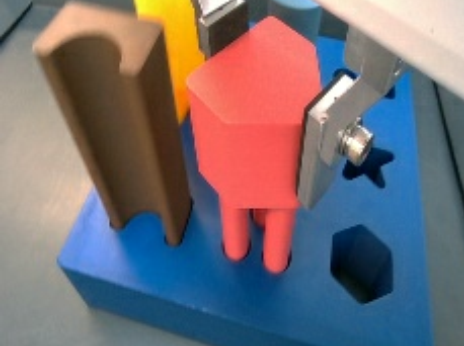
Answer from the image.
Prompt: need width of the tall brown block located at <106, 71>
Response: ~0.050 m

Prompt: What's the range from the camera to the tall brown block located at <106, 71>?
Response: ~0.146 m

